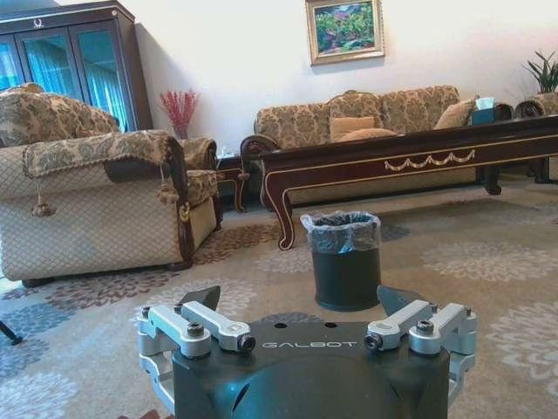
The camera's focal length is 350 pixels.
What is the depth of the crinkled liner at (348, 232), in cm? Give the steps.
Real size ≈ 22.2 cm
Edge pixels: (308, 232), (380, 232)
Size in pixels = 380 − 308 = 72 px
Distance from the camera = focal length × real size ÷ size in pixels = 350 × 22.2 ÷ 72 = 107.9 cm
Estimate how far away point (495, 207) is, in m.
2.09
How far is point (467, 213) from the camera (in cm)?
203.8
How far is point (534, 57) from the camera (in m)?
3.63
